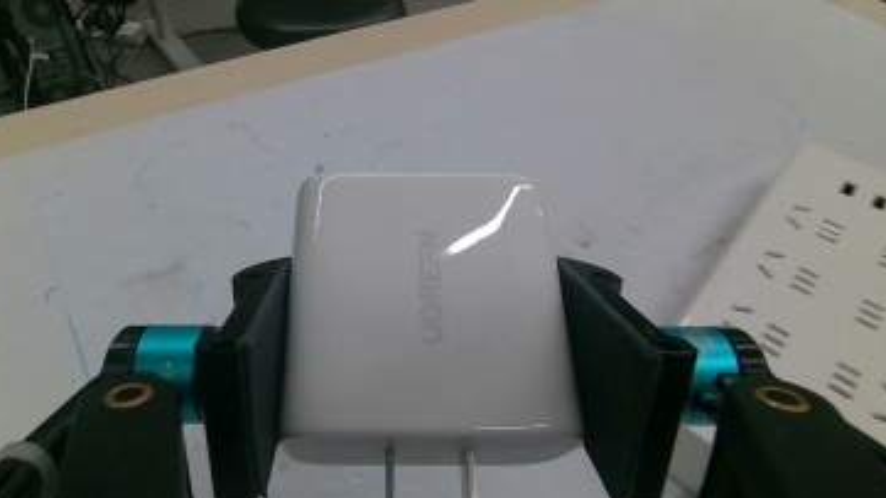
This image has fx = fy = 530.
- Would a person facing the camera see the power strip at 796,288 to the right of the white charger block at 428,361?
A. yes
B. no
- B
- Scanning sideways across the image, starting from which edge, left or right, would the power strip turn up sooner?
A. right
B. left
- A
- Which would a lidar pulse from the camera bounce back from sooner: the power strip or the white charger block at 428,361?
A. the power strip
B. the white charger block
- B
